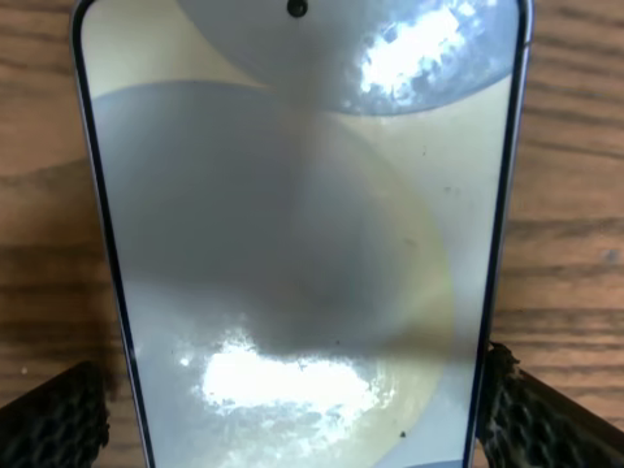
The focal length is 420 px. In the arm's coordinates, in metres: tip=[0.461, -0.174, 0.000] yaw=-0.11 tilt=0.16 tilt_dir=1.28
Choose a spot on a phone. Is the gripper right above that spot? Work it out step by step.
Phone: at (300, 124)
Spot straight below the gripper: (273, 384)
Offset right in the image ≈ 0.004 m
Offset up in the image ≈ 0.057 m
Image right, in the arm's axes = (cos(yaw), sin(yaw)) = (cos(-0.11), sin(-0.11)) = (0.994, -0.110)
Image up, in the arm's axes = (-sin(yaw), cos(yaw)) = (0.110, 0.994)
Move = offset right × image right + offset up × image up = 0.004 × (0.994, -0.110) + 0.057 × (0.110, 0.994) = (0.010, 0.056) m
New position = tip + move = (0.461, -0.174) + (0.010, 0.056) = (0.471, -0.118) m
Distance to move = √(0.010² + 0.056²) = 0.057 m
Lined up (within 0.02 m)? 0.057 ≥ 0.02, so no
